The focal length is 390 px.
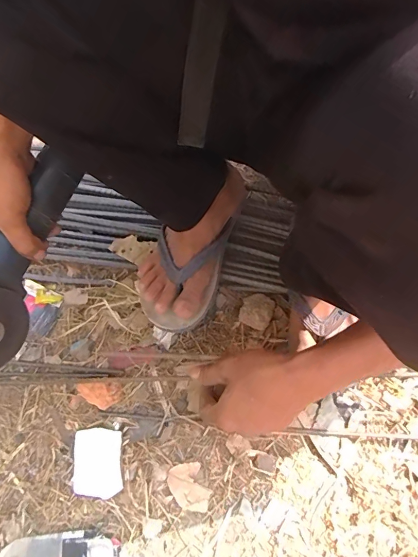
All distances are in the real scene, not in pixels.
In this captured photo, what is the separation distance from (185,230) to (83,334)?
0.702ft

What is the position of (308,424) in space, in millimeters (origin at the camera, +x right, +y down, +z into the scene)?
(118, 173, 458)

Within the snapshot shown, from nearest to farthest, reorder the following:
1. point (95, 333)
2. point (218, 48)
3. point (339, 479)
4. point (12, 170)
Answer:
point (218, 48) < point (12, 170) < point (339, 479) < point (95, 333)

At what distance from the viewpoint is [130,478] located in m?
0.446

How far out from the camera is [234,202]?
0.524 m

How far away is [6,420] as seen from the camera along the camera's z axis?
493mm

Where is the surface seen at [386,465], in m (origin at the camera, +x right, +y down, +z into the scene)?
(0.199, 0.210, 0.434)

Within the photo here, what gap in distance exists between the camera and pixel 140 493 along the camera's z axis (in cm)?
43.7

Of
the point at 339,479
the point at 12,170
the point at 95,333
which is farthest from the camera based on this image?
the point at 95,333

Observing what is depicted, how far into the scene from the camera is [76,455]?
45.6 centimetres

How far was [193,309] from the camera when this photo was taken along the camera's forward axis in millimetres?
471

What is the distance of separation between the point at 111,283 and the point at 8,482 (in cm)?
27.4

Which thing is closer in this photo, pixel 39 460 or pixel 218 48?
pixel 218 48

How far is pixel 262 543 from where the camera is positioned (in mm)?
402

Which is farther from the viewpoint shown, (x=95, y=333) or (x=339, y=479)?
(x=95, y=333)

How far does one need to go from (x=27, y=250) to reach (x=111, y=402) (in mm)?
217

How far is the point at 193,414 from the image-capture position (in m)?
0.468

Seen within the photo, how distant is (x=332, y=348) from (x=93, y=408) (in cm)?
31.8

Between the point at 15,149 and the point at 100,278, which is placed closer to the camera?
the point at 15,149

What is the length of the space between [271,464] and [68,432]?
24.8 centimetres

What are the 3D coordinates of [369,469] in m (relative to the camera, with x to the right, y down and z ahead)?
(0.179, 0.213, 0.432)

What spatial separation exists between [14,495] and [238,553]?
0.260 metres

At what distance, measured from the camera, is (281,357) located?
1.135 ft
